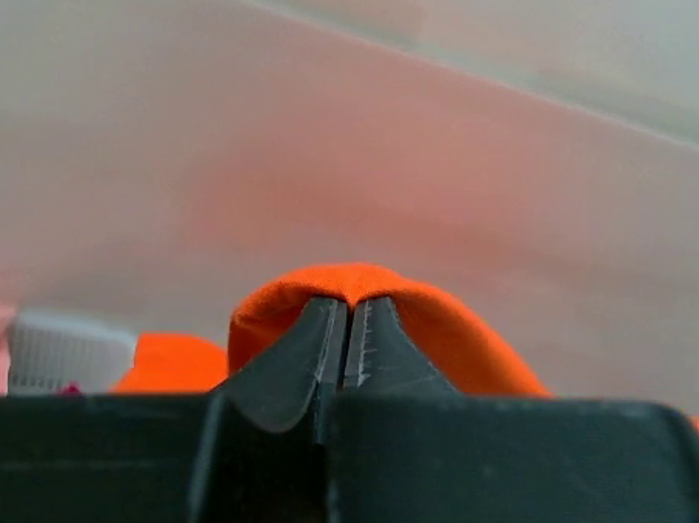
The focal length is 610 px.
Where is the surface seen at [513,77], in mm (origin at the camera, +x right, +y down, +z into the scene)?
(183, -206, 656)

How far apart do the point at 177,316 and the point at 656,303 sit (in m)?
0.656

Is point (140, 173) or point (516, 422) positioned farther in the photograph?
point (140, 173)

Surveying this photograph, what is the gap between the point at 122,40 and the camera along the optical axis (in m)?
0.590

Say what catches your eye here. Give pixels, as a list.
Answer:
- orange cloth (467, 336)

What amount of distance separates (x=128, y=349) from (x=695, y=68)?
2.511 feet

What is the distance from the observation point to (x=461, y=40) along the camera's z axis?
0.630 metres

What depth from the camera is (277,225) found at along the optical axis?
724mm

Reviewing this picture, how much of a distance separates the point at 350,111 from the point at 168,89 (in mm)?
190

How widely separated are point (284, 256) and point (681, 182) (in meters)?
0.501

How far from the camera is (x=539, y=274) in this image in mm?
792

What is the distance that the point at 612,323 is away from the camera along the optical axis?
33.59 inches

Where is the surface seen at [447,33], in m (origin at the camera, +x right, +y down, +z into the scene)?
(0.104, -0.243, 0.624)

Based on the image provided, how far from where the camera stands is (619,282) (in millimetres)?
810

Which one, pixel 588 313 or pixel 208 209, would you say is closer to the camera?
pixel 208 209

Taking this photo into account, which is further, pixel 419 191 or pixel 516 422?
pixel 419 191

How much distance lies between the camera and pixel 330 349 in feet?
0.325

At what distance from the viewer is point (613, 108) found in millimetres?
683
